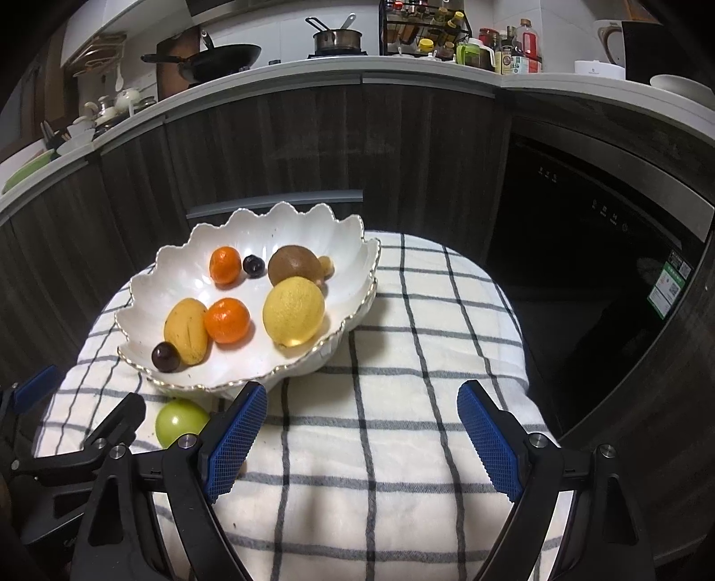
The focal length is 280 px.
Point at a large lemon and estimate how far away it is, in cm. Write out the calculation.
Position in the image: (294, 307)
Opposite edges: (277, 343), (309, 280)
Size in the image = √((309 - 277)² + (343 - 280)²) = 71 px
Actual size ≈ 6.1 cm
Distance = focal length · actual size / size in the image = 280 · 6.1 / 71 = 24.1 cm
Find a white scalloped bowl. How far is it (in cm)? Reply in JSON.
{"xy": [179, 275], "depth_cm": 30.1}
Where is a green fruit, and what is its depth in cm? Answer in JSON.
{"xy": [179, 418], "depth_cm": 15.4}
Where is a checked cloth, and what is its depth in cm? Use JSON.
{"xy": [363, 477], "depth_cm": 16.7}
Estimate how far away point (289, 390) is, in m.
0.22
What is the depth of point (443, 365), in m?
0.24
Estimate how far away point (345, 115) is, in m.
0.59
